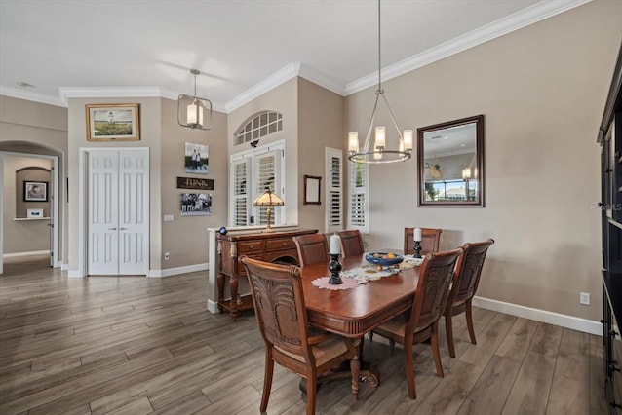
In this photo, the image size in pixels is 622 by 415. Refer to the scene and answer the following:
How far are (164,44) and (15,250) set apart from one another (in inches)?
287

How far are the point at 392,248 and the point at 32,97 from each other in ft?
23.4

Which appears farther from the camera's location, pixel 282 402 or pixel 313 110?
pixel 313 110

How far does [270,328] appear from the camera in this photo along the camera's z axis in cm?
168

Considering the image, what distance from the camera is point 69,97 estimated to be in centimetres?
505

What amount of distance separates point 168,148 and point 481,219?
207 inches

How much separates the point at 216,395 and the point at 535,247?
11.4ft

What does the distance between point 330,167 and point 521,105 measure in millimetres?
2649

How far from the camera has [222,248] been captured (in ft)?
11.0

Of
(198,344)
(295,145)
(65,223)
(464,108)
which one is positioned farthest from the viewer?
(65,223)

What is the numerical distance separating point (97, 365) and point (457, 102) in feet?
15.7

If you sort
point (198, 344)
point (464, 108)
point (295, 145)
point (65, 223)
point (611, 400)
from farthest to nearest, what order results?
point (65, 223) > point (295, 145) > point (464, 108) > point (198, 344) > point (611, 400)

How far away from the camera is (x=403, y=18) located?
10.4 feet

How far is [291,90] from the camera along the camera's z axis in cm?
436

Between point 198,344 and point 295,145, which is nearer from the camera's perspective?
point 198,344

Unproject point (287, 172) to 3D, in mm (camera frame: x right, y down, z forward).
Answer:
(-382, -556, 4452)

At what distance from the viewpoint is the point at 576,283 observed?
2842mm

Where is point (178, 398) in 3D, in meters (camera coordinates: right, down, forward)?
(-0.91, 1.32, 1.91)

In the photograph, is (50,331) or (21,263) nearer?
(50,331)

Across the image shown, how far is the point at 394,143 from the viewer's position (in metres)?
4.33

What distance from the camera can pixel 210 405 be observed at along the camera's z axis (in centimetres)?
184

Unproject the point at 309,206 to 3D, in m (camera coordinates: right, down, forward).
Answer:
(-0.02, -0.02, 4.44)

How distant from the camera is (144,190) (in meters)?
5.12
